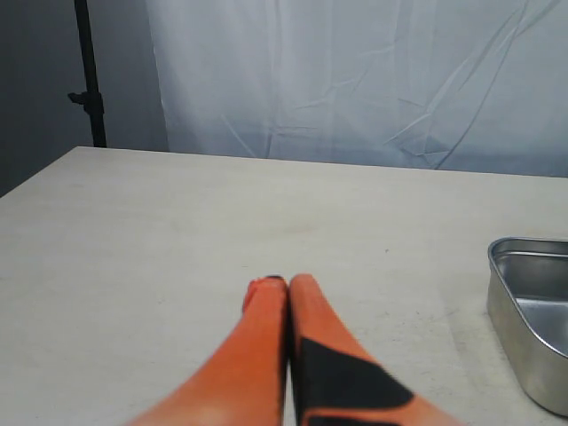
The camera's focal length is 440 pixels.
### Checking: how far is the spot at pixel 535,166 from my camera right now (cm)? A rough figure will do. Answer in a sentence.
The spot at pixel 535,166 lies at roughly 72 cm from the camera.

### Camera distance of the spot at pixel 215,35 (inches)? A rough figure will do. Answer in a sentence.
The spot at pixel 215,35 is at a depth of 27 in.

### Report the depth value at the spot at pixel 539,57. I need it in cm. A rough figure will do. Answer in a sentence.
Relative to the camera, the spot at pixel 539,57 sits at a depth of 65 cm.

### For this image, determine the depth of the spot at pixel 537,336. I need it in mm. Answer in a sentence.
Relative to the camera, the spot at pixel 537,336 sits at a depth of 295 mm.

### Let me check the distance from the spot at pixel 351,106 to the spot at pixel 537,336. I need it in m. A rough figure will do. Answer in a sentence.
distance from the spot at pixel 351,106 to the spot at pixel 537,336 is roughly 0.49 m

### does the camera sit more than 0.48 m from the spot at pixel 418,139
Yes

